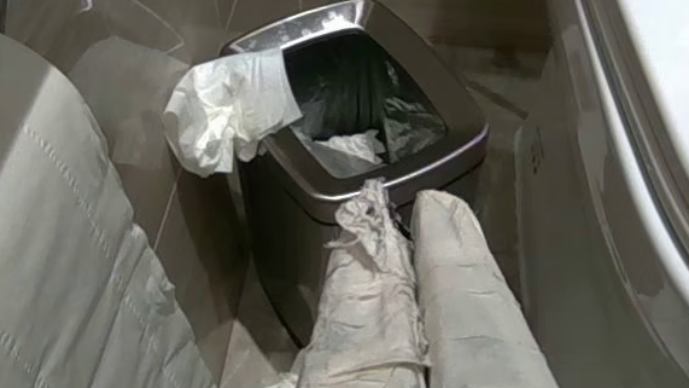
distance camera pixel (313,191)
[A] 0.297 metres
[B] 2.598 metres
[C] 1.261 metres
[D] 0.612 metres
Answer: [D] 0.612 metres
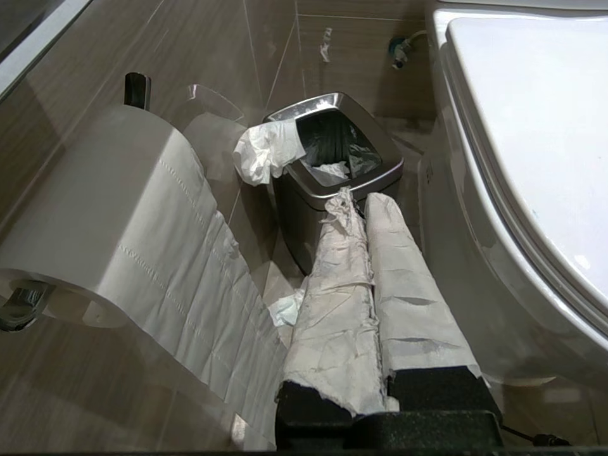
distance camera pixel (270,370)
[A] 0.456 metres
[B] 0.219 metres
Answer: [A] 0.456 metres
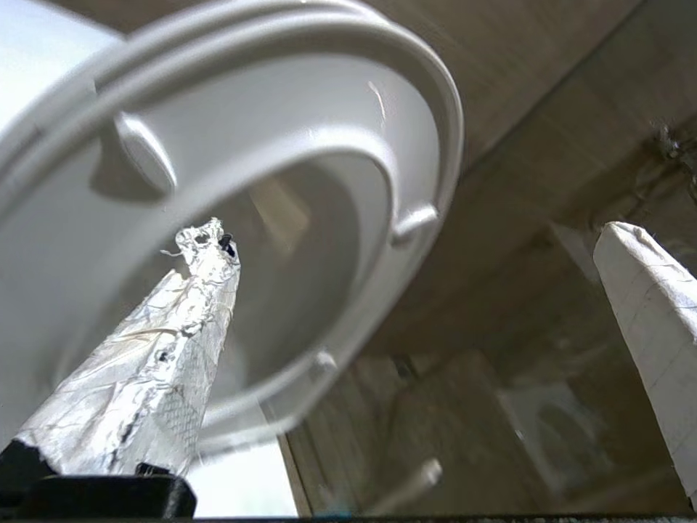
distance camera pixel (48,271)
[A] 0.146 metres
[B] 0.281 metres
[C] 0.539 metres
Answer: [B] 0.281 metres
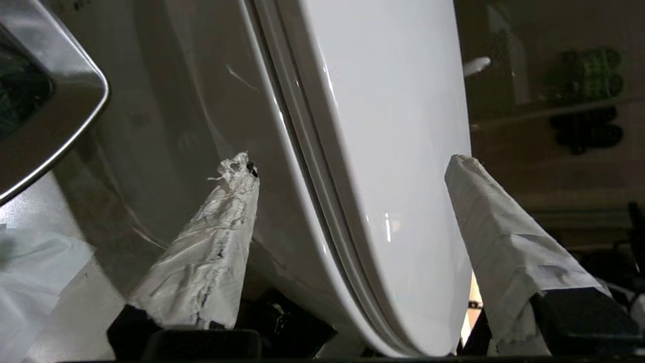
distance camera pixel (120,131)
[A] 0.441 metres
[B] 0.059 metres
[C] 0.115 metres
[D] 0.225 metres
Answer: [A] 0.441 metres
